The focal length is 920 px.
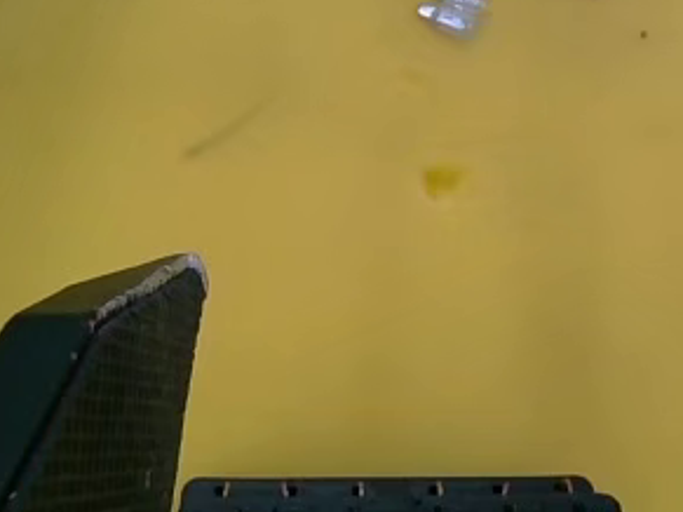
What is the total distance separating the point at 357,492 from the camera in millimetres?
198

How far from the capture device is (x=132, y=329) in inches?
3.29

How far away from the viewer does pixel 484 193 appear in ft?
0.852

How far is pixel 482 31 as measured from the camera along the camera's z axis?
0.287 m

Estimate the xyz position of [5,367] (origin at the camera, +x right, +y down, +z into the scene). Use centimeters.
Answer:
(-2.5, 0.8, 7.3)

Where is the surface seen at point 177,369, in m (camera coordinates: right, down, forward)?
(-0.017, 0.012, 0.101)

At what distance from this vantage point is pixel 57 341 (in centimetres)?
7.5

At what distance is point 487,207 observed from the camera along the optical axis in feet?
0.845

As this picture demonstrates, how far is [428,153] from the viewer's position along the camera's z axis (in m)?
0.263

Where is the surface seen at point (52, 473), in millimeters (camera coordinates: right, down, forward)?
(-20, 15, 67)

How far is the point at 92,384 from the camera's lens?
74mm

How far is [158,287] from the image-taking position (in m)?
0.093
